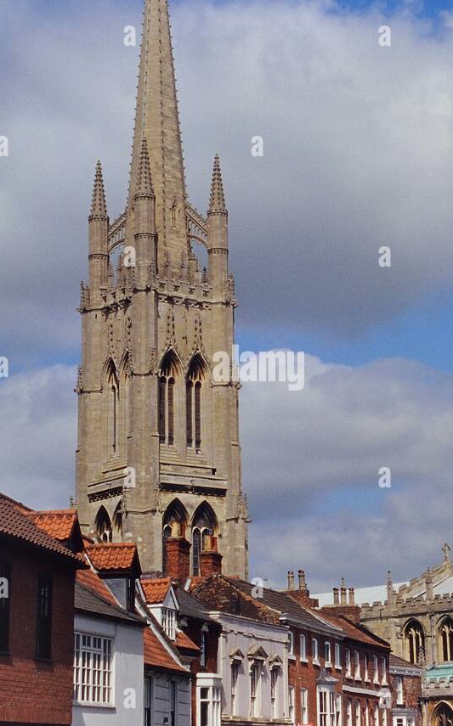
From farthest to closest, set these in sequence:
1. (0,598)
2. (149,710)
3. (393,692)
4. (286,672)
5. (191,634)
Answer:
(393,692)
(286,672)
(191,634)
(149,710)
(0,598)

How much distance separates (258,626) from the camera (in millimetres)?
52242

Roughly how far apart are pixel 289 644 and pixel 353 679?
1148cm

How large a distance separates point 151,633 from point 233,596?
39.7 ft

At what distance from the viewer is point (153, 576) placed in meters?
53.1

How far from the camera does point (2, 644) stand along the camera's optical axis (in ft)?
80.4

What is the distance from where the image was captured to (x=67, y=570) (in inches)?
1083

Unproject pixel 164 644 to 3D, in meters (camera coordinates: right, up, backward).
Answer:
(-1.98, -8.96, -41.21)

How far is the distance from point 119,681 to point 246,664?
20.8 meters

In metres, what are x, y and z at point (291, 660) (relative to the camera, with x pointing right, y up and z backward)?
(2.86, -13.01, -56.44)

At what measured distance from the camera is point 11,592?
24.9 meters

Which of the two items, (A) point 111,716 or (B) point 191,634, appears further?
(B) point 191,634

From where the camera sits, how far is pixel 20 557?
2544 cm

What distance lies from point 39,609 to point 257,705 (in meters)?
27.6

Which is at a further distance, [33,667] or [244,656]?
[244,656]

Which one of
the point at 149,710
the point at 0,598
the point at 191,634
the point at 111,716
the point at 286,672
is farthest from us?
the point at 286,672

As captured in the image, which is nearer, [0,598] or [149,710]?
[0,598]

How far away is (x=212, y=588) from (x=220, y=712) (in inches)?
323

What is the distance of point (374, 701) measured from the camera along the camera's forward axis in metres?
69.2

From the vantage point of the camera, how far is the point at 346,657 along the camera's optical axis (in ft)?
213

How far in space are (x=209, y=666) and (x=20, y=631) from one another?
23465 millimetres

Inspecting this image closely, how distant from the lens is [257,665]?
5241 cm

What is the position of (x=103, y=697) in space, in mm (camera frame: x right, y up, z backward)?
(-2870, -7796, -30109)
